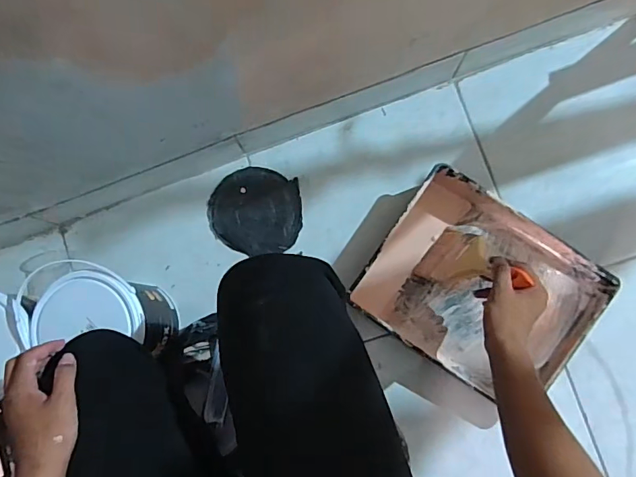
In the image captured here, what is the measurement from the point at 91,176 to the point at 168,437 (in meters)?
0.46

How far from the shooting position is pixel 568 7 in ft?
2.58

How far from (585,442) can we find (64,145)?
0.95 metres

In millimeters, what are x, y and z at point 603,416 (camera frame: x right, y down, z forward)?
(464, 295, 795)

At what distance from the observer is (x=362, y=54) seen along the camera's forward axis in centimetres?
70.4

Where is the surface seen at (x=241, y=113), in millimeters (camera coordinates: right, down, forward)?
(-119, -187, 716)

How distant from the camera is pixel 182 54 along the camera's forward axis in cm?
55.6

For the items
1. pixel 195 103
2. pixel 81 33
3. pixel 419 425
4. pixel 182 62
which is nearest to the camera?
pixel 81 33

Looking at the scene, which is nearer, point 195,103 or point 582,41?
point 195,103

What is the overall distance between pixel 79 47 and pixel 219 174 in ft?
1.32

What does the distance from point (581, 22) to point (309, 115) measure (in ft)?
1.52

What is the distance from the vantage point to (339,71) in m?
0.72

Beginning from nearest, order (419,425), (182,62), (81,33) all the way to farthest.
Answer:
(81,33) → (182,62) → (419,425)

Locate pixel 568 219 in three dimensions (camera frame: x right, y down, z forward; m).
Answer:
(0.423, -0.029, 0.853)

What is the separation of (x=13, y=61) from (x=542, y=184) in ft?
2.63

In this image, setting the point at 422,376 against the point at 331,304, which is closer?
the point at 331,304

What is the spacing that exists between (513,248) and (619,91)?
31.8 cm

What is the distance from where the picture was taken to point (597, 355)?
31.98 inches

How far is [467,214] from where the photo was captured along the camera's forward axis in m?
0.83

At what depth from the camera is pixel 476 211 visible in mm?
833

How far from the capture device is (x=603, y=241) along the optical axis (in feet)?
2.79

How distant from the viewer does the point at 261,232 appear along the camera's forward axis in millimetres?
858
